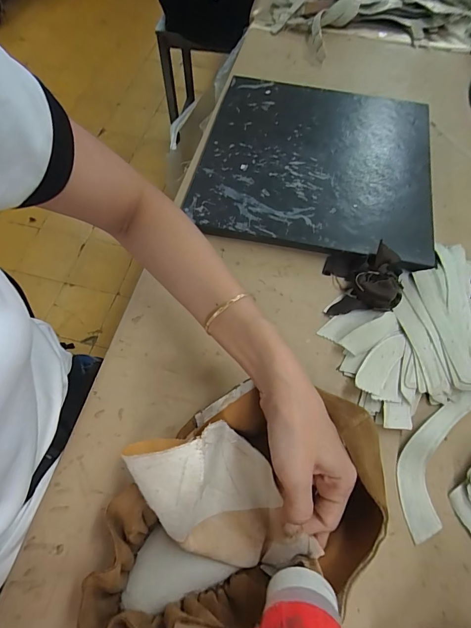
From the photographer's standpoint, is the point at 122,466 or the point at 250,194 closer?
the point at 122,466

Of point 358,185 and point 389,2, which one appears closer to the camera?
point 358,185

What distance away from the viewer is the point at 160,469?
8.87 inches

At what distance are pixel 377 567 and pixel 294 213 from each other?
1.208ft

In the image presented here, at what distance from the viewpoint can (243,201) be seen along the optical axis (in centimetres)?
43.5

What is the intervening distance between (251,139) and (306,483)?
1.449 ft

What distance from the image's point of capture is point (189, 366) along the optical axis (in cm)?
36.8

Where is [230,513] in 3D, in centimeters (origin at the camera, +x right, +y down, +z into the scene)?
(-0.4, 16.2, 28.1)

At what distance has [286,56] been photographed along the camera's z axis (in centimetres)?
63.2

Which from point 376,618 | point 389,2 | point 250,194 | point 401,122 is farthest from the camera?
point 389,2

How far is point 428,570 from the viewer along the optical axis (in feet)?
0.96

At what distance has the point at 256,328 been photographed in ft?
0.89

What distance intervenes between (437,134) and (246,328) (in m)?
0.50

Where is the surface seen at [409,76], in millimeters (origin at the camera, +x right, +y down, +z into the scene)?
(304, -416, 605)

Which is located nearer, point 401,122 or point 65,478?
point 65,478

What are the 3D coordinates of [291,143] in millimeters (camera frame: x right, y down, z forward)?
(79, -239, 485)

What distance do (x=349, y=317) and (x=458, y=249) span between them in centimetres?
17.0

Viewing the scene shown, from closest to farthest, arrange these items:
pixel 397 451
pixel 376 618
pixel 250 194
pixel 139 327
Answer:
pixel 376 618, pixel 397 451, pixel 139 327, pixel 250 194

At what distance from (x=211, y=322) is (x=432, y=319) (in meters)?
0.25

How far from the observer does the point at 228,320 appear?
0.928 feet

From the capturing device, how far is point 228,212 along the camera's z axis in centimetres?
42.7

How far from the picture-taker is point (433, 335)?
365mm

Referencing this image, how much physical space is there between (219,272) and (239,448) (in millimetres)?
153
